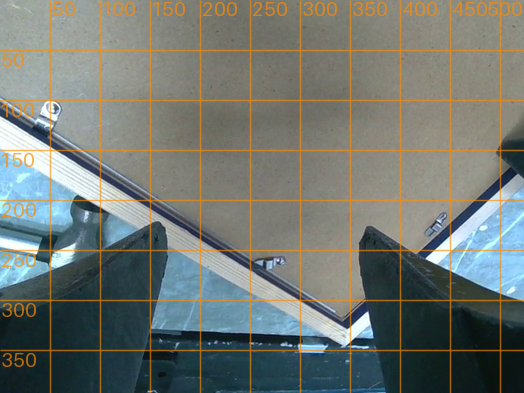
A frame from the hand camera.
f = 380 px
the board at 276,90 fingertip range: 9.4 cm
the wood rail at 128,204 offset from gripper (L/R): Left by 7.8 cm
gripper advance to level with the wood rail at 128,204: 4.3 cm
